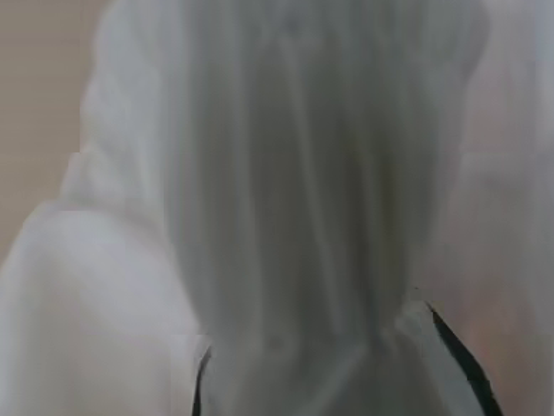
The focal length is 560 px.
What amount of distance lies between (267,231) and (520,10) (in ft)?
0.316

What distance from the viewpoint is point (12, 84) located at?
0.186 m

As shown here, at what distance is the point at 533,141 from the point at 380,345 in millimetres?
84

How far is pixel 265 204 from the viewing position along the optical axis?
0.067 meters

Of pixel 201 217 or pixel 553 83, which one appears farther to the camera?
pixel 553 83

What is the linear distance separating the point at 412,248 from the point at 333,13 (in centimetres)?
3.3

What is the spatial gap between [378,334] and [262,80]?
0.034 meters

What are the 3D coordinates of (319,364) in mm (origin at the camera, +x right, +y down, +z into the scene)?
(4, 17, 60)

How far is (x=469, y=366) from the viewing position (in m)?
0.068

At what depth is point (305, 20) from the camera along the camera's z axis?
0.076 meters

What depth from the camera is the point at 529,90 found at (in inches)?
5.14

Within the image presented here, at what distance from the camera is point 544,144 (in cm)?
12.9

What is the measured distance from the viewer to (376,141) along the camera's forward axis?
72 millimetres

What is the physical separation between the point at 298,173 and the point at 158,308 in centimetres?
7.2

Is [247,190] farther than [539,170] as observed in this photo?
No

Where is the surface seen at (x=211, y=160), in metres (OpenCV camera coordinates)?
(-0.008, -0.006, 0.071)

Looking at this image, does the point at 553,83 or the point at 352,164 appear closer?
the point at 352,164

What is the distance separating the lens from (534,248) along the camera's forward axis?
115 mm

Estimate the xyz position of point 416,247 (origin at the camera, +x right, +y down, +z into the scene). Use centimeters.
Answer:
(1.8, 0.5, 7.3)

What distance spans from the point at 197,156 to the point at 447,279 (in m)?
0.067

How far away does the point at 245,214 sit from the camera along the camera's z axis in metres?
0.067
